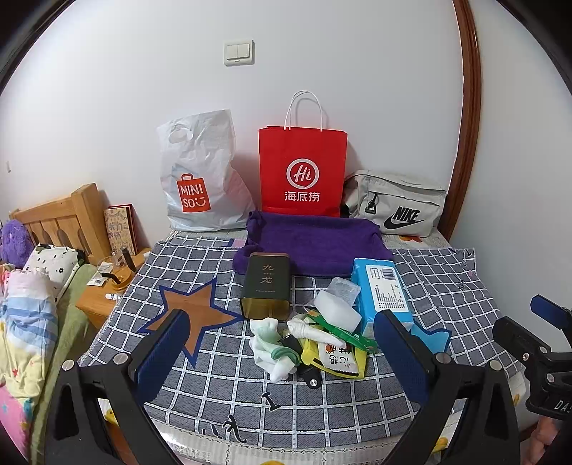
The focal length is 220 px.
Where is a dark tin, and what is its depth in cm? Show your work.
Position in the image: (266, 285)
Opposite edges: (243, 285), (291, 287)
Size in the image = sqrt((291 - 243)^2 + (287 - 285)^2) = 48 px
Actual size ≈ 7.9 cm
Distance from the camera = focal length * actual size / size in the image = 220 * 7.9 / 48 = 36.2 cm
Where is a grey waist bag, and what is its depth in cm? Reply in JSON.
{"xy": [397, 201], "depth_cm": 56.5}
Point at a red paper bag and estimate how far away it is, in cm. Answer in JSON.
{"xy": [302, 172], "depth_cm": 55.1}
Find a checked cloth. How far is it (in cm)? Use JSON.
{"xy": [446, 285], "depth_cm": 42.4}
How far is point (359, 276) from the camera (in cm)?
39.0
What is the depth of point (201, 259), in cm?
50.0
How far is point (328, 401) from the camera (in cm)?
25.3
